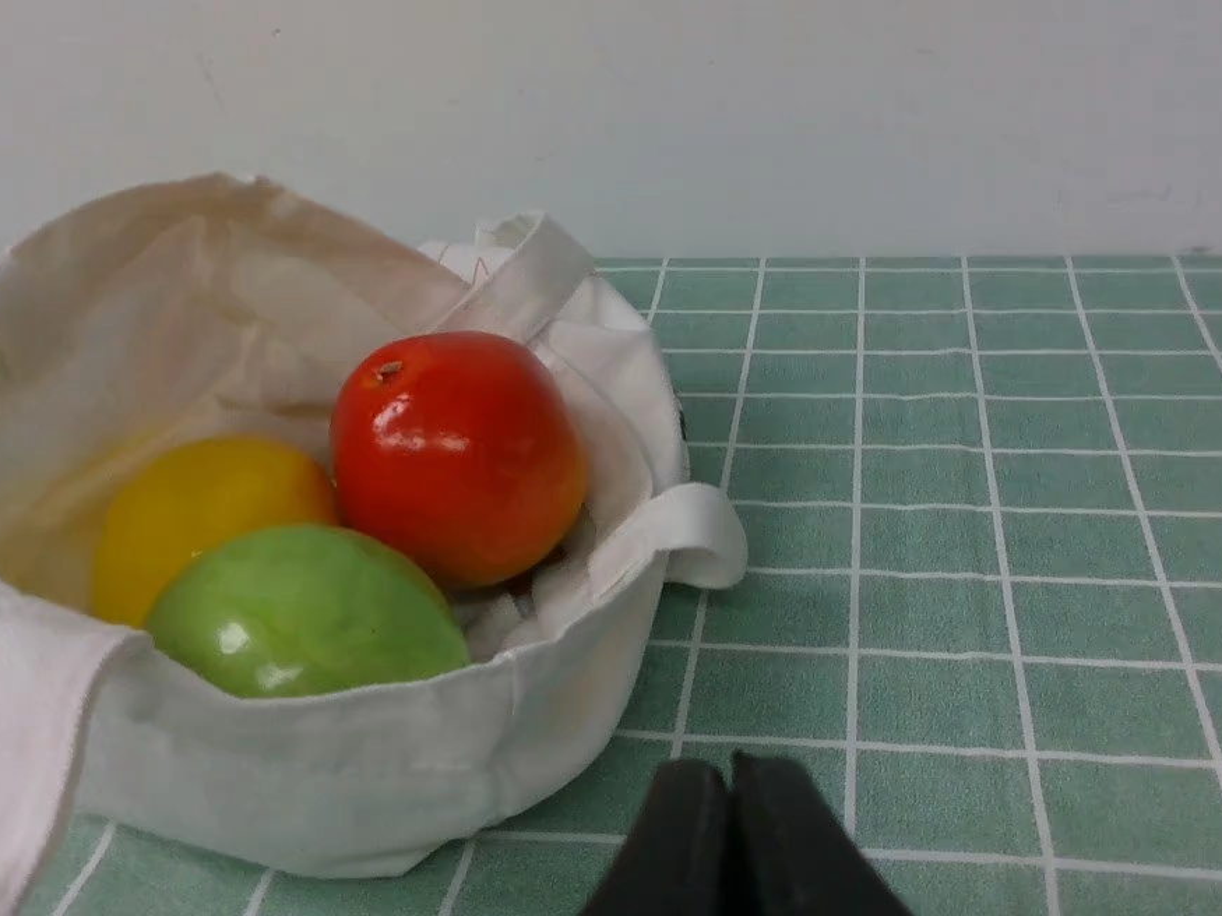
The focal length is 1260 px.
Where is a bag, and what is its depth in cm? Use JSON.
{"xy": [173, 323], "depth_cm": 33.7}
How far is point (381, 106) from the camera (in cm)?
53.9
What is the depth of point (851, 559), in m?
0.383
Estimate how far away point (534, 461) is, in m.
0.338
